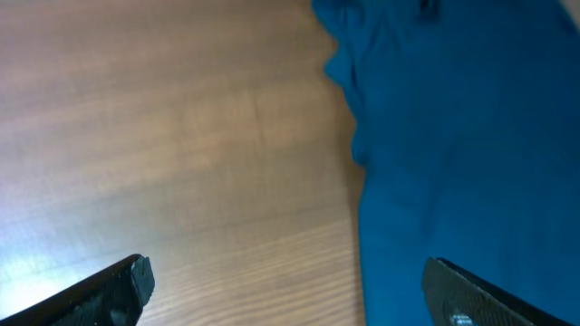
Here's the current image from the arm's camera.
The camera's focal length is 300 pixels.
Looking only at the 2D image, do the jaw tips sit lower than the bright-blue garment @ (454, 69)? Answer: Yes.
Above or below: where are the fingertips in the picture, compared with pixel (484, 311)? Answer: Above.
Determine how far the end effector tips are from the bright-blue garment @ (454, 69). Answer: Around 439mm.
